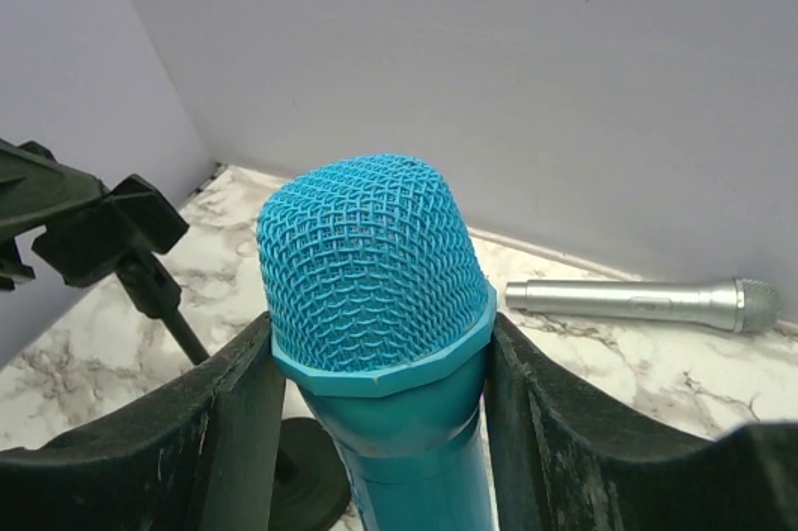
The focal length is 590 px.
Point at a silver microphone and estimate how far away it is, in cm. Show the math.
Pixel: (740, 306)
Opposite edges: (508, 305), (779, 305)
Size in pixels = 779 - 508 = 271 px
Physical size ~ 23.1 cm
Distance from the camera = focal length * physical size / size in pixels = 590 * 23.1 / 271 = 50.3 cm
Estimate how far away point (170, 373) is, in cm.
60.8
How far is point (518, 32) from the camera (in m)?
0.48
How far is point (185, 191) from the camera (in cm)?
86.8
